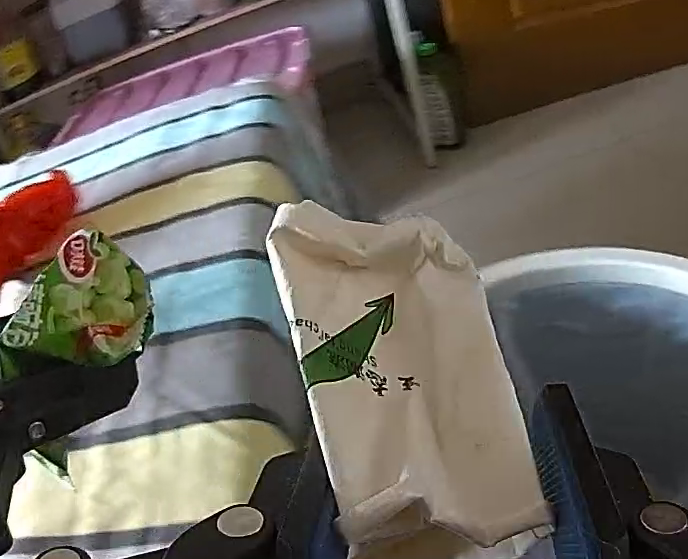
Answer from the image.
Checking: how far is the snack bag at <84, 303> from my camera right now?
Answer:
Approx. 16.1 cm
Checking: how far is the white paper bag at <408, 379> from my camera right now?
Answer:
Approx. 10.9 cm
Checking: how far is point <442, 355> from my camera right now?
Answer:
Approx. 11.3 cm
